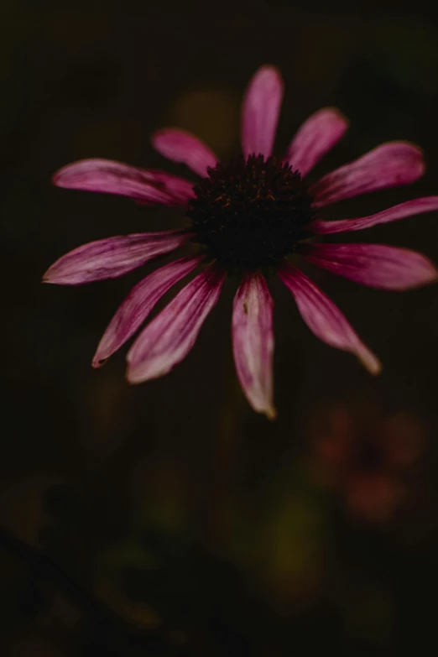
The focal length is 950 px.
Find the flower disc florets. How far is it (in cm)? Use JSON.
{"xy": [251, 211], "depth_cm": 22.8}
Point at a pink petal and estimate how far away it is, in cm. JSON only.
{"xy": [112, 256], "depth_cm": 22.1}
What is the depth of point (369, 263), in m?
0.20
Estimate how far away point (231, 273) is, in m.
0.22
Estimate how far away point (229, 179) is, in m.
0.24
